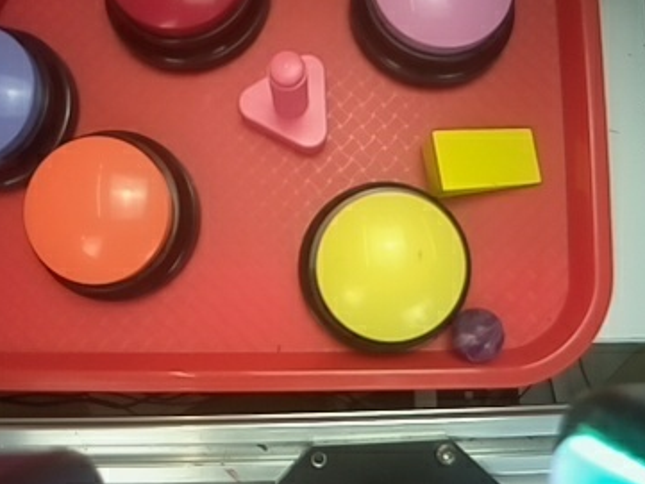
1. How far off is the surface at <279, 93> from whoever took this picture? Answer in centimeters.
27 cm
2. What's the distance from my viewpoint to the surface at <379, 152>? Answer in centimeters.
31 cm
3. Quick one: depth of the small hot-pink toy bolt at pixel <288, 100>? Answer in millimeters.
274 mm
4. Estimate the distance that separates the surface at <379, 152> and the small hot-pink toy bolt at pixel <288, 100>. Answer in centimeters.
6 cm
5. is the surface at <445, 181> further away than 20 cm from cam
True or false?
true
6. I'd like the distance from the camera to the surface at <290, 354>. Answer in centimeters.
30 cm
